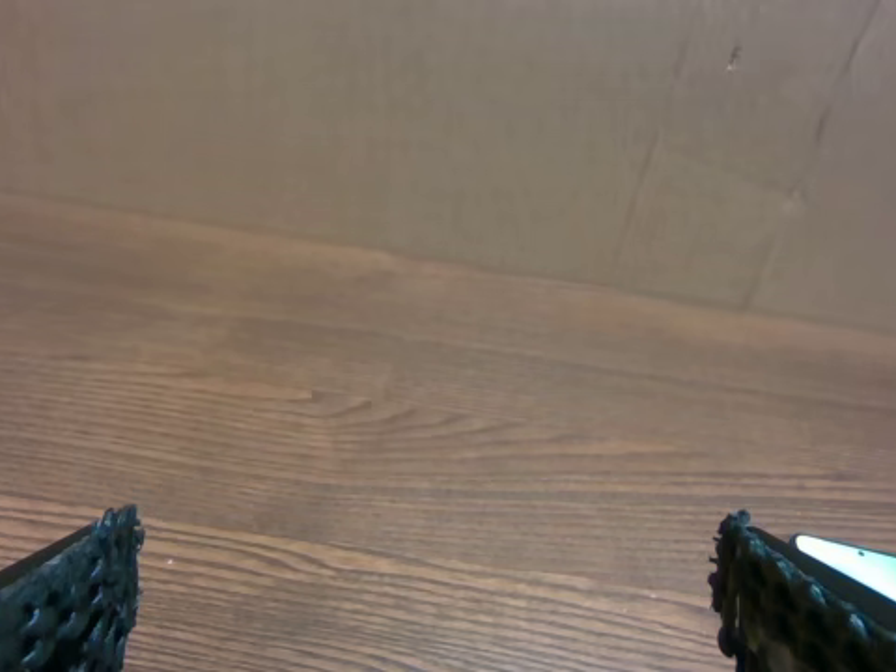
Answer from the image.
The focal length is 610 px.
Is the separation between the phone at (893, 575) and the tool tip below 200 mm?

no

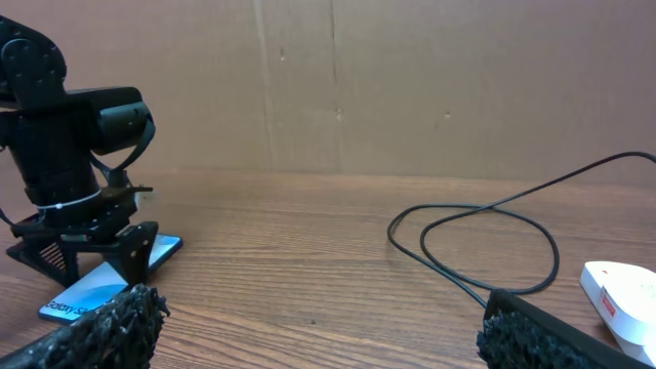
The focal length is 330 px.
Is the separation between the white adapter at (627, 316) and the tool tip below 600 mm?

yes

